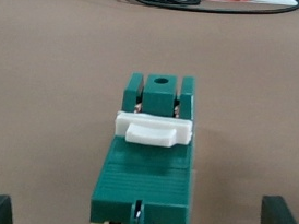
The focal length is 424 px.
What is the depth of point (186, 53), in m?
0.450
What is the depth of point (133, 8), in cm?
61.5
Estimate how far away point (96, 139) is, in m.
0.283
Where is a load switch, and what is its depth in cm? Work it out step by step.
Location: (143, 176)
Opposite edges: (106, 160), (192, 166)
Size in the image = sqrt((192 - 106)^2 + (166 - 160)^2) = 86 px
True size: about 4.3 cm
Distance = focal length * true size / size in the image = 424 * 4.3 / 86 = 21.2 cm
